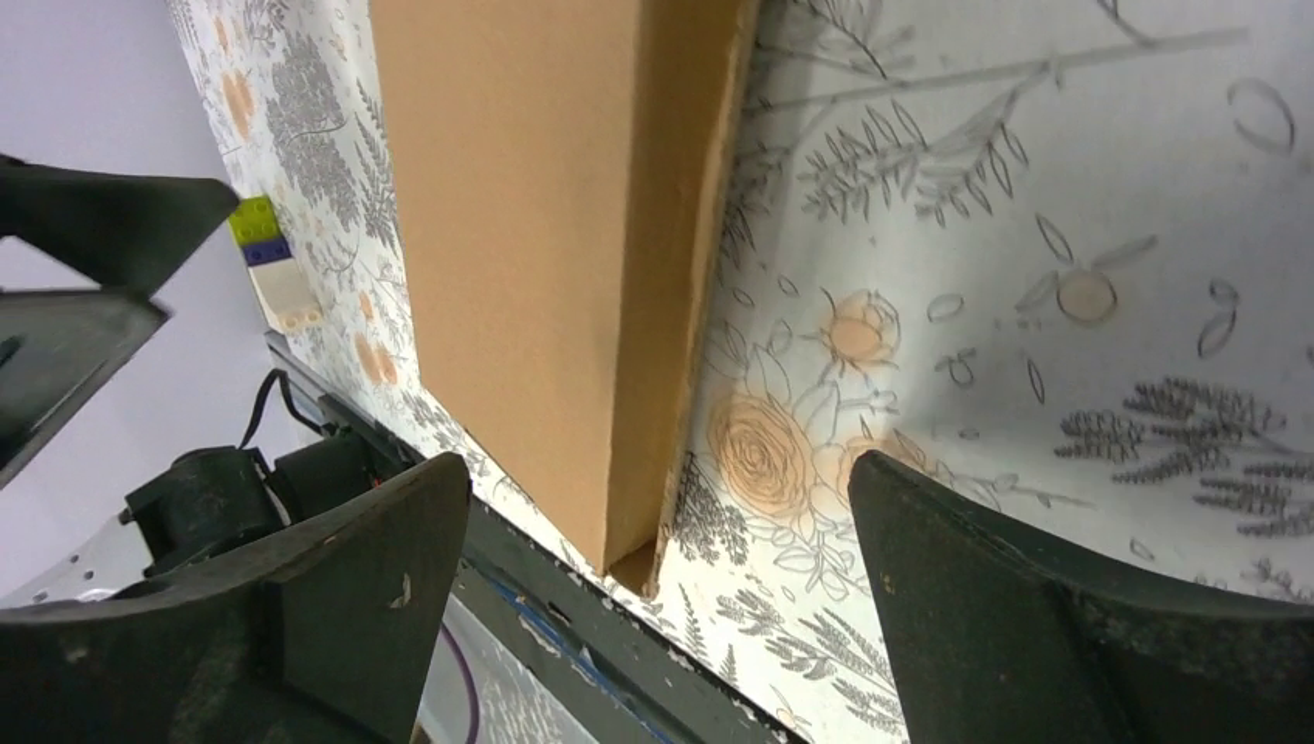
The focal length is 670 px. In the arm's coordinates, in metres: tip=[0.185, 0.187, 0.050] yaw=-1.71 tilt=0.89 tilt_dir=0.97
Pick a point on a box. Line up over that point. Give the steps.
Box: at (563, 99)
Spot straight below the gripper: (788, 391)
Gap right in the picture ≈ -0.040 m
Gap up in the picture ≈ 0.070 m
Picture right, in the arm's axes = (cos(yaw), sin(yaw)) = (cos(-1.71), sin(-1.71)) = (-0.139, -0.990)
Picture up, in the arm's axes = (-sin(yaw), cos(yaw)) = (0.990, -0.139)
Move = gap right × picture right + gap up × picture up = -0.040 × (-0.139, -0.990) + 0.070 × (0.990, -0.139) = (0.075, 0.030) m
New position = tip + move = (0.185, 0.187) + (0.075, 0.030) = (0.260, 0.217) m
Distance to move = √(0.075² + 0.030²) = 0.081 m
Lined up already (within 0.02 m)? 0.081 ≥ 0.02, so no
